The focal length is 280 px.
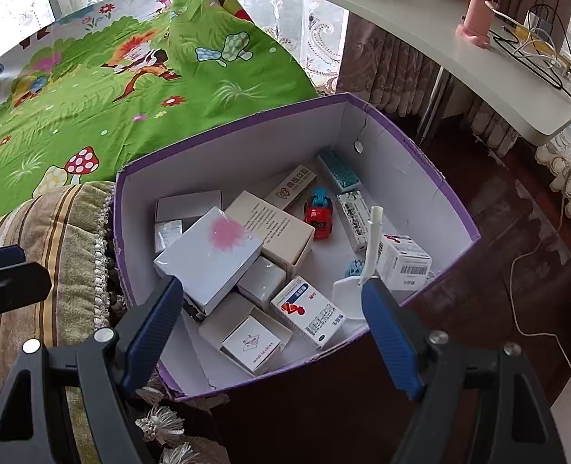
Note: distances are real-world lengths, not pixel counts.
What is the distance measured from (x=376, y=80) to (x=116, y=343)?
3.810 feet

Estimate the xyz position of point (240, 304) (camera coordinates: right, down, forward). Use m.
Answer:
(-0.046, 0.076, 0.282)

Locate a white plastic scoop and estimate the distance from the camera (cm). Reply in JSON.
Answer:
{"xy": [368, 268], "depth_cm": 27.1}

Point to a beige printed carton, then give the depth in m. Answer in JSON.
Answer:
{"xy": [273, 224], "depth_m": 0.301}

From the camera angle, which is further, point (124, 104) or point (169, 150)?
point (124, 104)

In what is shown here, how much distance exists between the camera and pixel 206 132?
284 mm

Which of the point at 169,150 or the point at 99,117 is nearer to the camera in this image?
the point at 169,150

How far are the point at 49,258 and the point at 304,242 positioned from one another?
0.24m

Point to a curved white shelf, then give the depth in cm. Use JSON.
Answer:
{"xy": [428, 23], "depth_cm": 30.8}

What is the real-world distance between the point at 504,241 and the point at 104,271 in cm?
136.2

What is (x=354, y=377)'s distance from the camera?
2.428 ft

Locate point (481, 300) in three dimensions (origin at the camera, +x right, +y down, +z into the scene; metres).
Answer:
(0.742, 0.280, 0.853)

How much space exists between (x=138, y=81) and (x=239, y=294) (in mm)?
373

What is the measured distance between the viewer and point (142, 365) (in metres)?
0.07

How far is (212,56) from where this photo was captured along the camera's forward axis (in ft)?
1.17

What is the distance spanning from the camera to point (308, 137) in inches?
14.36

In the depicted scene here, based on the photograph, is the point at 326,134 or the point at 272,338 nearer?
the point at 272,338

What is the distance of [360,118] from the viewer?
33.4 centimetres

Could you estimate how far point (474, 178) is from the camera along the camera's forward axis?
1130mm

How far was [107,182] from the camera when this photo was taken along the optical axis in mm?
262

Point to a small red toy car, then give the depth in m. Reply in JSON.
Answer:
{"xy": [318, 215], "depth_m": 0.333}

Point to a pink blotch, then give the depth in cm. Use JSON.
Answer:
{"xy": [227, 232], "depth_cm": 26.9}
